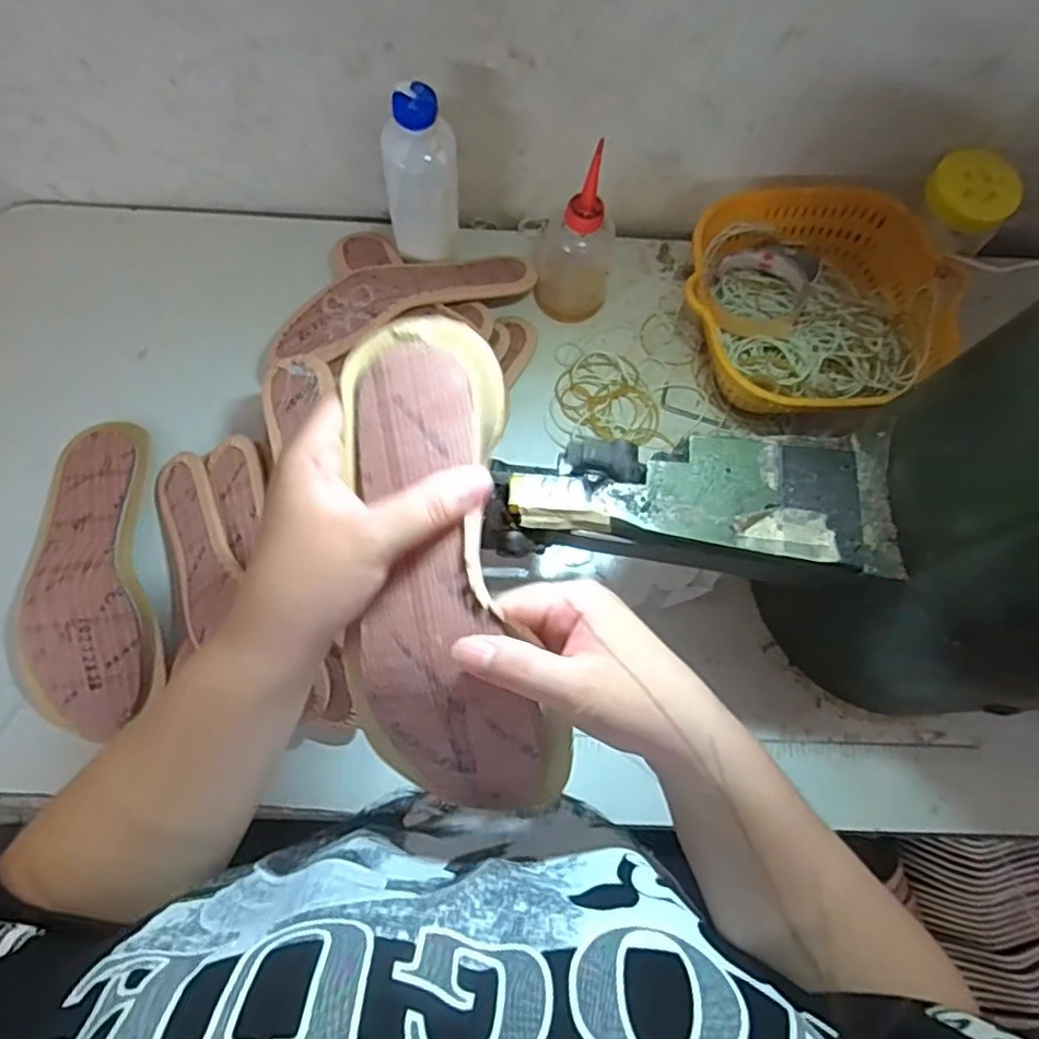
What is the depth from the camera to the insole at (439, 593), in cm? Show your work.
Opposite edges: (394, 321), (488, 811)
Actual size across the line of sight ≈ 23.8 cm
Size in pixels = √((488 − 394)² + (811 − 321)²) = 499 px
Focal length ≈ 680 px
Depth = focal length × actual size / size in pixels = 680 × 23.8 / 499 = 32.4 cm
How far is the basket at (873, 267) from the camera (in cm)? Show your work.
Opposite edges: (682, 293), (965, 292)
Actual size across the line of sight ≈ 24.6 cm
Size in pixels = √((965 − 682)² + (293 − 292)²) = 283 px
Depth = focal length × actual size / size in pixels = 680 × 24.6 / 283 = 59.1 cm
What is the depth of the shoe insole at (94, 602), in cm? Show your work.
Opposite edges: (79, 432), (102, 743)
Actual size across the line of sight ≈ 24.4 cm
Size in pixels = √((102 − 79)² + (743 − 432)²) = 312 px
Depth = focal length × actual size / size in pixels = 680 × 24.4 / 312 = 53.2 cm
